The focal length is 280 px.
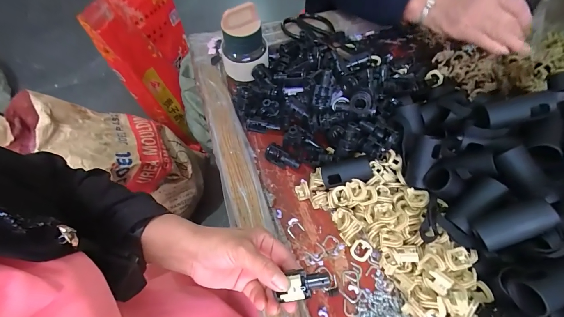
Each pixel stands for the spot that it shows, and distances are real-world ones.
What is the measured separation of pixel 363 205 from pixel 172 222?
220 millimetres

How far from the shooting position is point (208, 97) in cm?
46.8

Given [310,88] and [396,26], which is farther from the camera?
[396,26]

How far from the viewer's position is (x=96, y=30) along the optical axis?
690mm

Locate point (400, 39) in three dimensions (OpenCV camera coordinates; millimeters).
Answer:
(243, -244, 570)

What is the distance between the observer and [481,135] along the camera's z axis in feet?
1.04

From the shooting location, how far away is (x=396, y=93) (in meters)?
0.40

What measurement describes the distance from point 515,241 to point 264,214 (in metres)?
0.26

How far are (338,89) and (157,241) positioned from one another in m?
0.30

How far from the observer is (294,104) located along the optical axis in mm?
416

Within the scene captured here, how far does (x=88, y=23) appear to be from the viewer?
71.1cm

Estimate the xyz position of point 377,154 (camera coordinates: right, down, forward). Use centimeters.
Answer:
(12.4, -0.5, 36.1)

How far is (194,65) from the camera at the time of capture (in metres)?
0.52

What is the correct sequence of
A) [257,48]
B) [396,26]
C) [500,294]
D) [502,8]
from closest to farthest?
1. [500,294]
2. [502,8]
3. [257,48]
4. [396,26]

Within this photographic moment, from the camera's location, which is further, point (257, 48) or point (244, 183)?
point (257, 48)

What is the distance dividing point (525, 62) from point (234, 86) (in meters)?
0.53

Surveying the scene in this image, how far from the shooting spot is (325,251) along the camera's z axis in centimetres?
34.4

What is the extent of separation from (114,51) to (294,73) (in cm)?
58.5

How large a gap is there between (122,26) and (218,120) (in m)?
0.55

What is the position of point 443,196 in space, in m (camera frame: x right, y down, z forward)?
(0.185, 0.043, 0.319)

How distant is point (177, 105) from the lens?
3.362ft

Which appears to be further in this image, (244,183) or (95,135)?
(95,135)

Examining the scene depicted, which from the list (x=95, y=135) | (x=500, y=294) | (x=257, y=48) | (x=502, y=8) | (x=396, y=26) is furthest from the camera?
(x=95, y=135)
